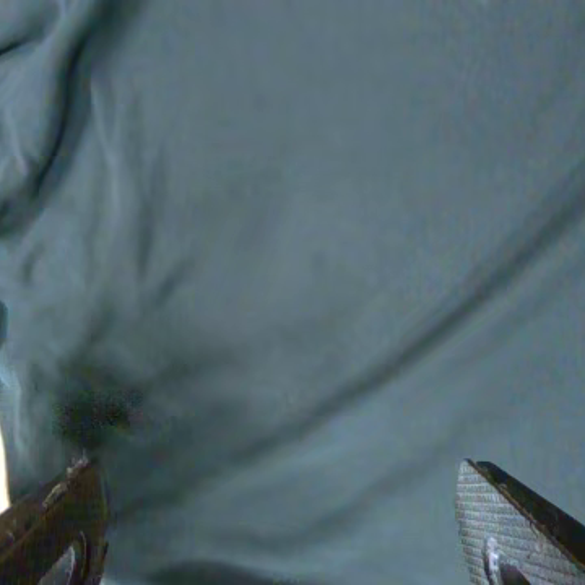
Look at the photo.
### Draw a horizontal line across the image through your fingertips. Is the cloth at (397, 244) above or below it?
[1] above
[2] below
1

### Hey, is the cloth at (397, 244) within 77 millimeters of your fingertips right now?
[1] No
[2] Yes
1

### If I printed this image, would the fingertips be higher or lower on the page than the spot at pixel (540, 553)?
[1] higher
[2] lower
1

